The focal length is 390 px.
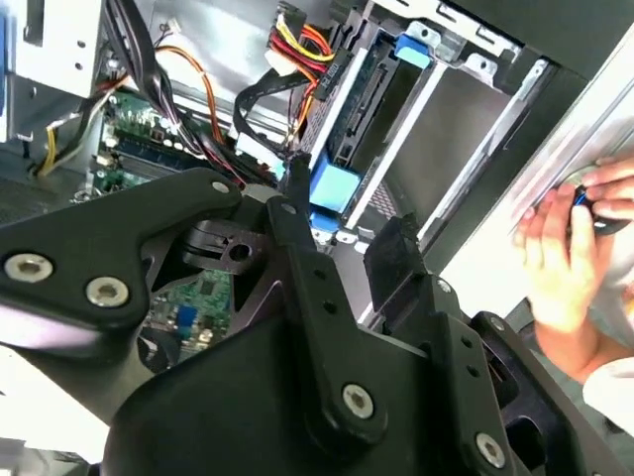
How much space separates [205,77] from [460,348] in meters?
0.296

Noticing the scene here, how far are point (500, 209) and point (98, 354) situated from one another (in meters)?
0.455

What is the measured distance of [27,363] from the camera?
5.9 centimetres

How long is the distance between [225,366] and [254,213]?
5.5 centimetres

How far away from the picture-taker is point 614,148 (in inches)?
16.16

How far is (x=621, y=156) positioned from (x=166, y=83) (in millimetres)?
425

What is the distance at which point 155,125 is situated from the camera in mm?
336

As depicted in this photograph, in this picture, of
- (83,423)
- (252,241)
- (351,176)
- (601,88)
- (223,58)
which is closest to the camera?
(83,423)

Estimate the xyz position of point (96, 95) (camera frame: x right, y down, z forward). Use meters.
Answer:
(-0.174, -0.111, 0.309)

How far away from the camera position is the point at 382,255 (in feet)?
0.473

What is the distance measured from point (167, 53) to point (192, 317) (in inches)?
11.23

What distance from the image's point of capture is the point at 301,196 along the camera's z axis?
0.417 feet

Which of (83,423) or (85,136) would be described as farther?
(85,136)

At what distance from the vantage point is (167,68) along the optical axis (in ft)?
1.068

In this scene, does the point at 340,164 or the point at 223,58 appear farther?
the point at 223,58

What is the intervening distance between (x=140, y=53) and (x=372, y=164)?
5.54 inches

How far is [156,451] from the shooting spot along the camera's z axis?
5.1 cm

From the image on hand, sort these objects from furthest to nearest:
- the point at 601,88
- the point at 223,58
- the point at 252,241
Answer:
the point at 601,88 → the point at 223,58 → the point at 252,241

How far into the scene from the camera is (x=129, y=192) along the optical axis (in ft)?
0.284

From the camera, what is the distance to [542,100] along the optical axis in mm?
193

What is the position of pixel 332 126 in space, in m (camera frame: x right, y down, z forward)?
(0.009, -0.061, 0.219)

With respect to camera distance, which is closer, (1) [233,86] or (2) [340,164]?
(2) [340,164]

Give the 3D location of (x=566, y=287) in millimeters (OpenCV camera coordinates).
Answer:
(283, 58, 439)
